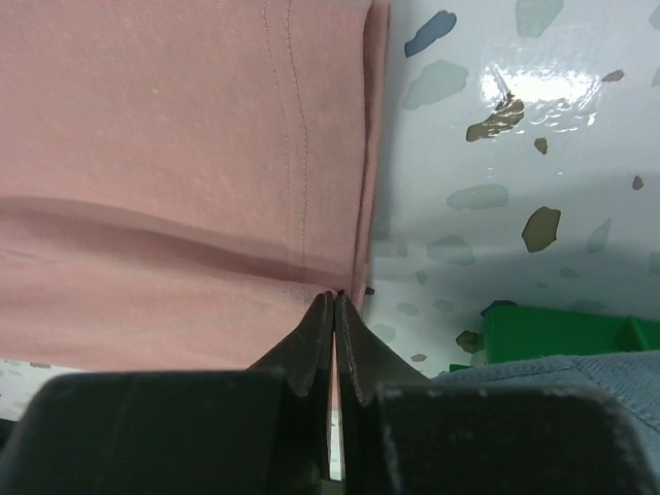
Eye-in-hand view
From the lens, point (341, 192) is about 14.9 centimetres away.
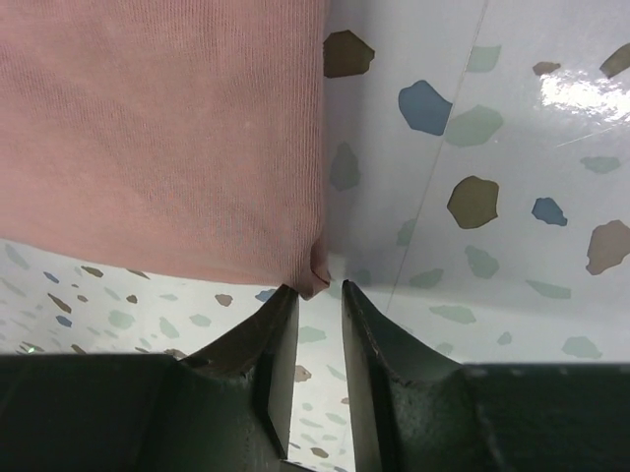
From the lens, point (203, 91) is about 10.0 centimetres away.
